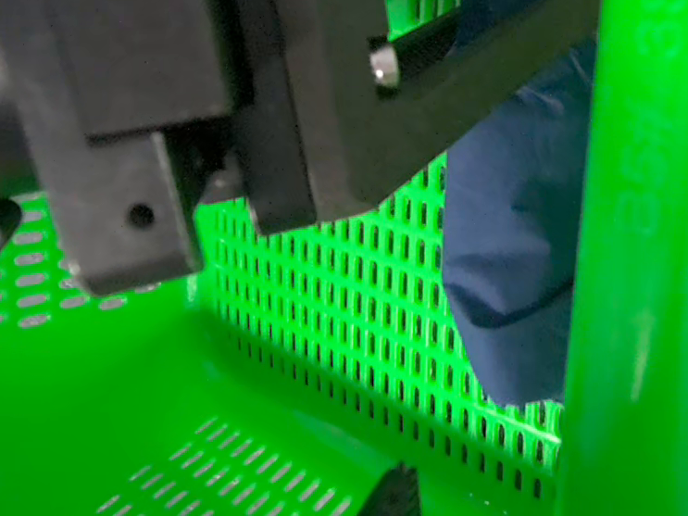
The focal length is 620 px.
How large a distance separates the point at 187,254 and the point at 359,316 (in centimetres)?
13.8

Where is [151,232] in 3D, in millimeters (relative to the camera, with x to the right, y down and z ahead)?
(-23, -4, 91)

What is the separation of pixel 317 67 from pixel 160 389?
208mm

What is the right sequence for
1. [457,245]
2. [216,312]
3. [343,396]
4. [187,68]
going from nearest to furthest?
[187,68], [457,245], [343,396], [216,312]

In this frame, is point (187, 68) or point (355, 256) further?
point (355, 256)

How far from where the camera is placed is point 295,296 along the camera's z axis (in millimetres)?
250

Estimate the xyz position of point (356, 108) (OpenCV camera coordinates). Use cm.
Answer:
(0.2, -2.2, 9.7)

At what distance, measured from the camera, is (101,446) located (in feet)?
0.871

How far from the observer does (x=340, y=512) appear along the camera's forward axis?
0.722ft

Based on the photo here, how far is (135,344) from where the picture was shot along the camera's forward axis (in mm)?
288

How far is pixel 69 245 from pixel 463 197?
8.4cm

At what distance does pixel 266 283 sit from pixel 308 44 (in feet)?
0.574

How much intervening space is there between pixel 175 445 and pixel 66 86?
19.4cm

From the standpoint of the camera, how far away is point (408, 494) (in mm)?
96

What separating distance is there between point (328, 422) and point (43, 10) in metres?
0.185

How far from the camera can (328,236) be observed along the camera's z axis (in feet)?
0.766

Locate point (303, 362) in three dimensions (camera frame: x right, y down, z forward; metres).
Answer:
(-0.012, 0.034, 0.252)

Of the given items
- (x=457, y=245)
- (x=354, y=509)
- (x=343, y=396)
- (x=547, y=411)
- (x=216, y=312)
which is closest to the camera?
(x=457, y=245)

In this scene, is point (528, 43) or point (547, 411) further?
point (547, 411)

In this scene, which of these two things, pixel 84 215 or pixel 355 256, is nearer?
pixel 84 215

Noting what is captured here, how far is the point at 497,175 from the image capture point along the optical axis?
5.53 inches

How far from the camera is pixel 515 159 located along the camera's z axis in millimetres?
137

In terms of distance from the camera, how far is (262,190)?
0.337 feet
